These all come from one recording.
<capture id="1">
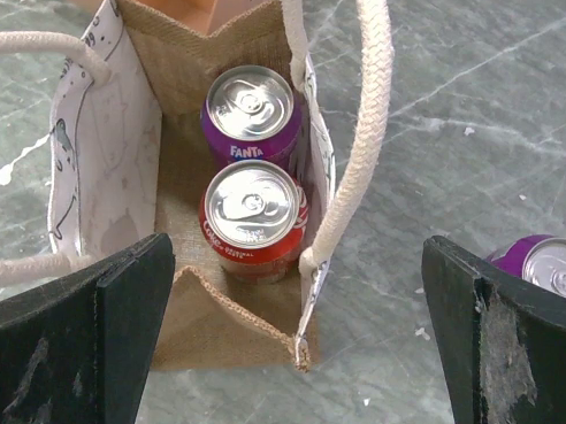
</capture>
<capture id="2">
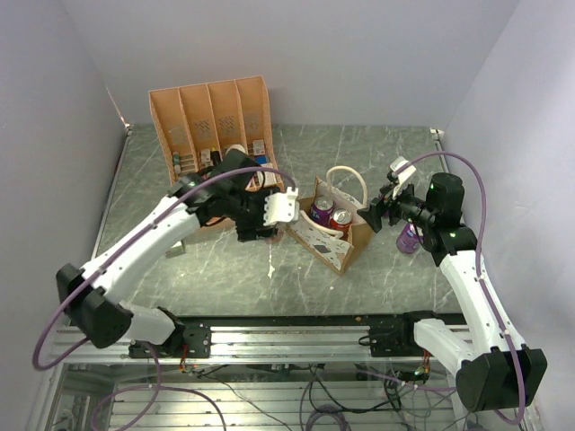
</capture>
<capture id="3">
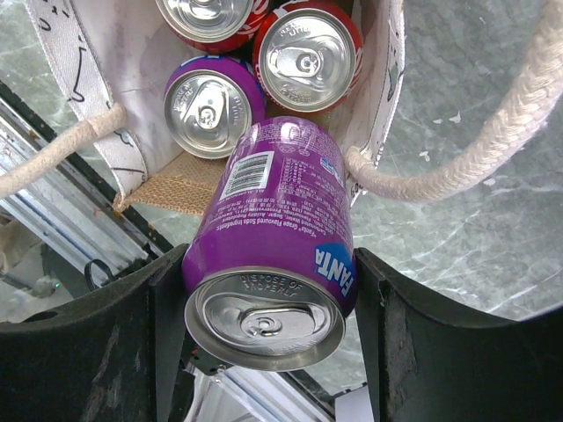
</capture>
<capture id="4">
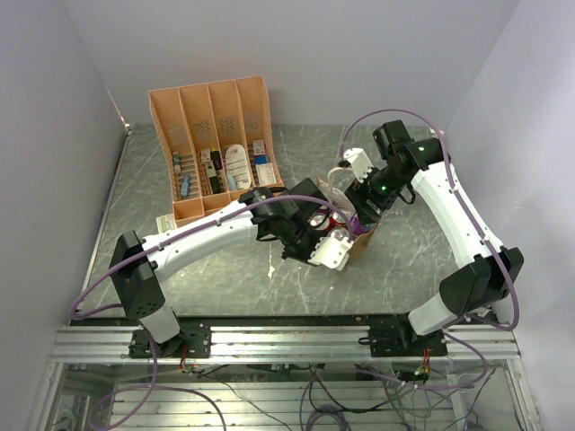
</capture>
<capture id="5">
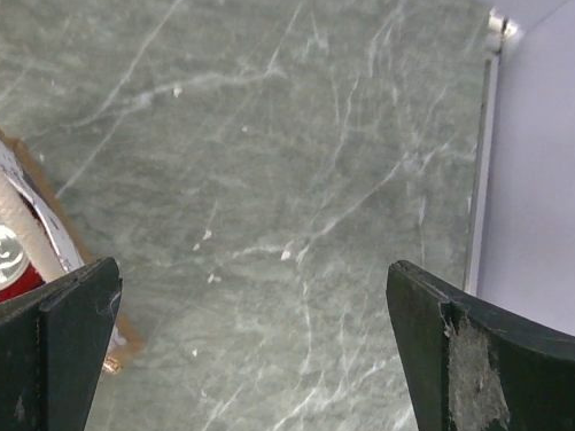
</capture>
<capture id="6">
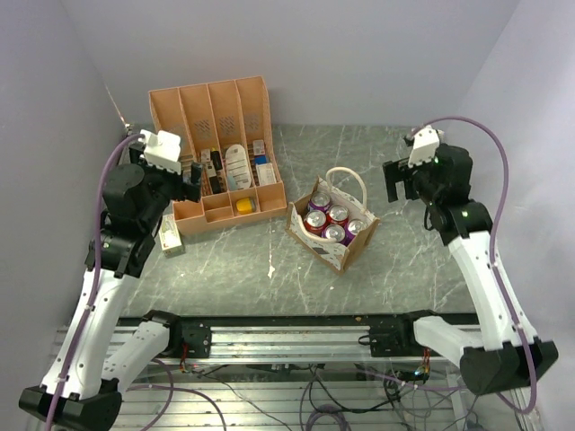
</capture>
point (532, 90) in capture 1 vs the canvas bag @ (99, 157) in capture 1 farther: Point (532, 90) in capture 1
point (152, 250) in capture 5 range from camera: 40.6 cm
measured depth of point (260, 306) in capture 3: 11.2 cm
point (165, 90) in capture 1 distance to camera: 33.6 cm
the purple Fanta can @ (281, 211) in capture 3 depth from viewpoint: 11.5 cm
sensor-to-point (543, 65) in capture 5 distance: 54.4 cm
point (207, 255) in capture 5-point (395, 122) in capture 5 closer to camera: Point (207, 255) in capture 5
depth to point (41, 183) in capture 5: 38.6 cm
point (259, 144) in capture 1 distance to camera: 27.7 cm
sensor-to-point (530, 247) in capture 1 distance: 26.2 cm
